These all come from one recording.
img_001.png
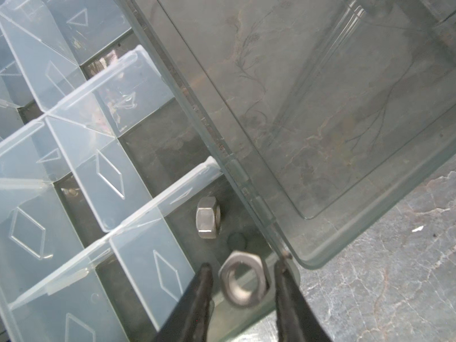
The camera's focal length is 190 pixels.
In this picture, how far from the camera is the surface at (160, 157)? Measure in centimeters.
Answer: 15.9 centimetres
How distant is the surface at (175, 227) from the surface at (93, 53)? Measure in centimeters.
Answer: 15.6 centimetres
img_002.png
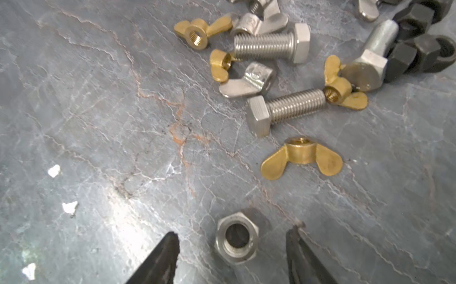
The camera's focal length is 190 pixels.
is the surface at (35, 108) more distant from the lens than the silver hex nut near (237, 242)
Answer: yes
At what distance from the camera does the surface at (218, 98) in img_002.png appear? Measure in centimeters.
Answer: 14.2 centimetres
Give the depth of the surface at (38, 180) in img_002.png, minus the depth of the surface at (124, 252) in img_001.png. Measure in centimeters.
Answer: 3.7 centimetres
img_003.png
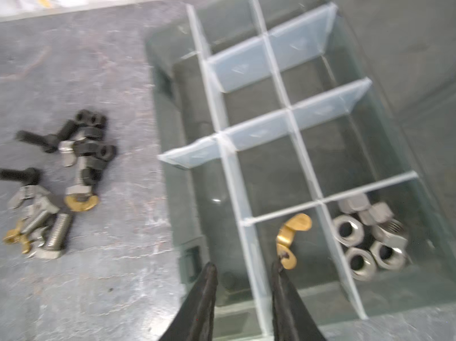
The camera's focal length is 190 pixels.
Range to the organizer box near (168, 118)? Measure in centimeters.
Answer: 22.2 centimetres
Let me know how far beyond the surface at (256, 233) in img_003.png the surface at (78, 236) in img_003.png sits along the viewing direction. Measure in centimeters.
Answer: 7.2 centimetres
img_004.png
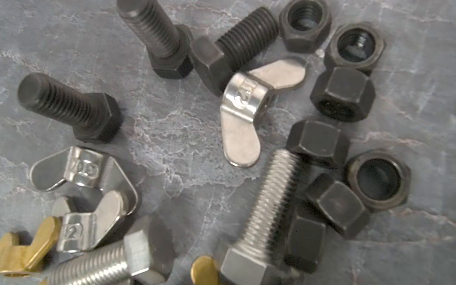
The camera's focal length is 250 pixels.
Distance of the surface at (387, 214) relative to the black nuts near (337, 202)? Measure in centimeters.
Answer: 3.0 centimetres
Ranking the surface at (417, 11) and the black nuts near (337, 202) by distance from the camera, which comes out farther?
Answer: the surface at (417, 11)
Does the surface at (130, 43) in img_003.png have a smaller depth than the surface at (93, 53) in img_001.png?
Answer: no
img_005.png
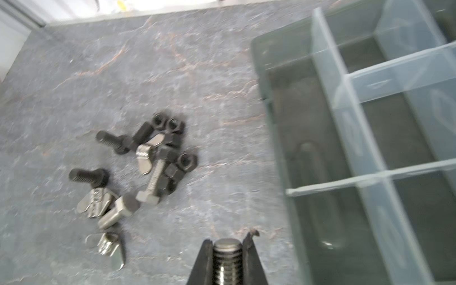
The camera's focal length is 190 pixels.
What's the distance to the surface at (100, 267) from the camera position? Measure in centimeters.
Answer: 22.9 centimetres
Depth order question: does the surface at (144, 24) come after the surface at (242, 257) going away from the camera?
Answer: yes
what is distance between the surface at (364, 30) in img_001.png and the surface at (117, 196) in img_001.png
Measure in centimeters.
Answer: 21.7 centimetres
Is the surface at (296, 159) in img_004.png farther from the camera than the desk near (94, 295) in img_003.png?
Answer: no
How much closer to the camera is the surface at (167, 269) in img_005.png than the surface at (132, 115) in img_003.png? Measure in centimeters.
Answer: 7.3 centimetres
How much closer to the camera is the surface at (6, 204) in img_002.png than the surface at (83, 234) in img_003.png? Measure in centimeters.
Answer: 12.8 centimetres
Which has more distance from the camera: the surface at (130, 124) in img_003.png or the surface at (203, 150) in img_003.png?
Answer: the surface at (130, 124) in img_003.png
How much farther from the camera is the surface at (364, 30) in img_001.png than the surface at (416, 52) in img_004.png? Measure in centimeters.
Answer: 3.8 centimetres
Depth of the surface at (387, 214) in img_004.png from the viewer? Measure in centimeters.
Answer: 9.6 centimetres
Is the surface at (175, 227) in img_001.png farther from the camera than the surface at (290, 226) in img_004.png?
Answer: yes
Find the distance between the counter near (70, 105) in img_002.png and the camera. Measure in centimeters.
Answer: 15.3 centimetres
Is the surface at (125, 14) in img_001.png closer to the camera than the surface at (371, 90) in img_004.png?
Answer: no
